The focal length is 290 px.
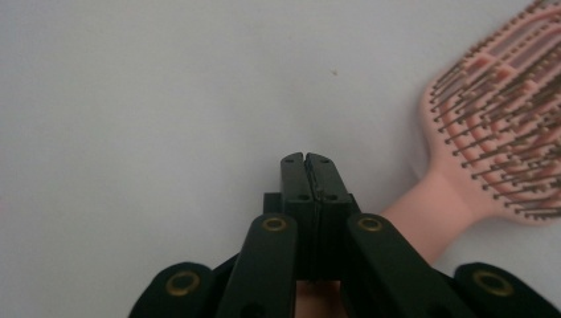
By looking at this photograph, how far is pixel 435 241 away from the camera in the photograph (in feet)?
0.300

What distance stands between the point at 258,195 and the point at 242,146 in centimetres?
2.1

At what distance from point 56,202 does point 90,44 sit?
0.225 feet

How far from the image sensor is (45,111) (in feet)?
0.386

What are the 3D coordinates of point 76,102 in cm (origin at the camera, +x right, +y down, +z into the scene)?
(-8.5, -2.3, 11.9)

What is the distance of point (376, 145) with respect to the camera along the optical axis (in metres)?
0.121

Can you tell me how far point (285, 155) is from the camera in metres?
0.118

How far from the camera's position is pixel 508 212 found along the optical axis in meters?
0.099

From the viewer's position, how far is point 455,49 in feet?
0.456

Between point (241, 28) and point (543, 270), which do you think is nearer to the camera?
point (543, 270)

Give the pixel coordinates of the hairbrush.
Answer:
(503, 153)

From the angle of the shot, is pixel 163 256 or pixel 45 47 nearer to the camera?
pixel 163 256

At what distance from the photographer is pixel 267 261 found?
54 millimetres

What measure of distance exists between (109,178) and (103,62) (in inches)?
2.01

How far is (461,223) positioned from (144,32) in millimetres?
147

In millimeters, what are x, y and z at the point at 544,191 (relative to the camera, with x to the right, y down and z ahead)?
(93, 12, 101)

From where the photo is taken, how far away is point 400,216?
0.090 m

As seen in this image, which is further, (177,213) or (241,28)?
(241,28)
